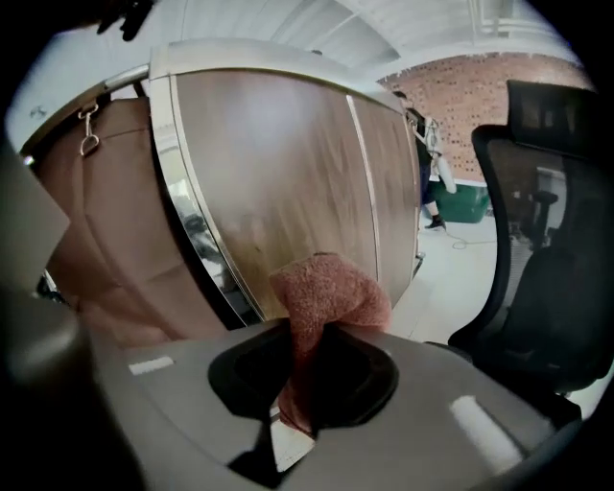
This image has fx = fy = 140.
how far apart the chrome strip at (191, 229) and the wood-grain panel at (279, 192)
Answer in inches. Format: JSON
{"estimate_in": 5.1}
How far is the wood-grain panel at (279, 192) from where the picture was taken? Answer in inches. Format: JSON
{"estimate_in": 8.1}
Distance from camera to the point at (434, 304): does it exceed 50 inches? Format: JSON
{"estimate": false}
Depth to the point at (335, 213), please. Answer in inches. Format: JSON
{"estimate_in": 11.1}
Along the viewing direction, how far away is the chrome strip at (191, 229)? Answer in inches. Format: JSON
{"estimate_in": 5.7}
How far from the point at (384, 229) is the point at (335, 213)? Answer in inches. Format: JSON
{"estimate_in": 9.0}
Guess how far the point at (384, 229) is from the lens. Answer in inches. Format: JSON
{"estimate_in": 16.5}
